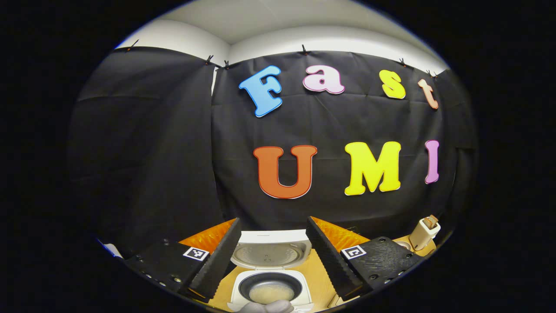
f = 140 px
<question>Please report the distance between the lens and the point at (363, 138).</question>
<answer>558 mm</answer>
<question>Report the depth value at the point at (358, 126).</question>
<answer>562 mm</answer>
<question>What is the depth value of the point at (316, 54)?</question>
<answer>587 mm</answer>
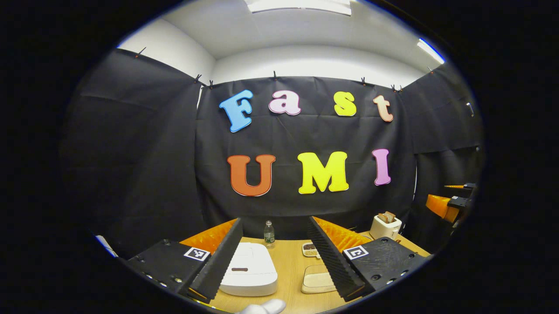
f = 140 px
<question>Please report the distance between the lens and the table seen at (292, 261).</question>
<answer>475 mm</answer>
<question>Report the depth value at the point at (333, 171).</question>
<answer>808 mm</answer>
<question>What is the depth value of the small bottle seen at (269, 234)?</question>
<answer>613 mm</answer>
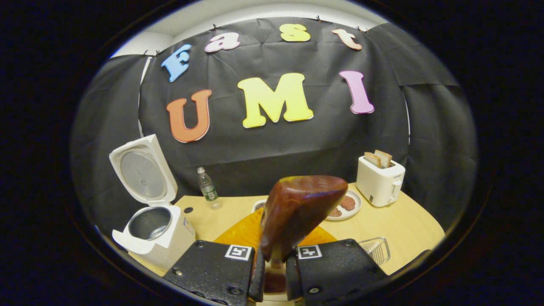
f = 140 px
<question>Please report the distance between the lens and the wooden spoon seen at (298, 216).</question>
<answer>51 mm</answer>
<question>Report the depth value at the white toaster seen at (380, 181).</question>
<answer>339 mm</answer>
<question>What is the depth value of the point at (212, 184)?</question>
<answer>527 mm</answer>
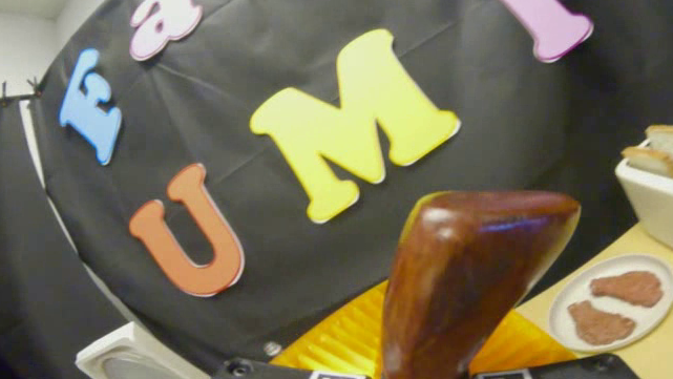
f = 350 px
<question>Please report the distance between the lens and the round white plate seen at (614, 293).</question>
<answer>344 mm</answer>
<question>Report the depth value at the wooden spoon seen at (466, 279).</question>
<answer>52 mm</answer>
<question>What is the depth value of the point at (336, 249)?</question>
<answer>670 mm</answer>
